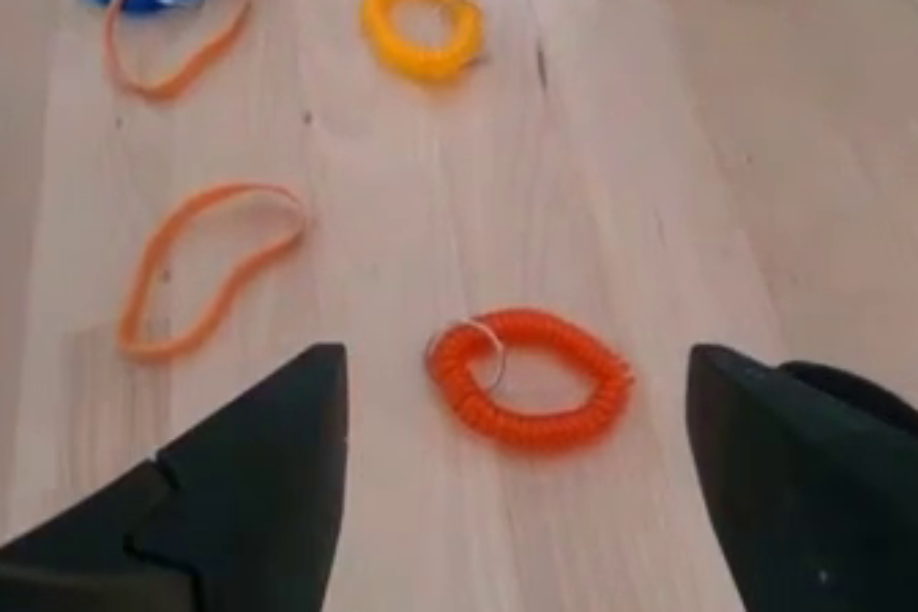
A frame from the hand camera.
Jaw opening for the orange coil at (509, 329) in centimeters? A rough figure will do.
6

Camera-to-orange coil at (509, 329) range in centimeters? A rough figure will do.
27

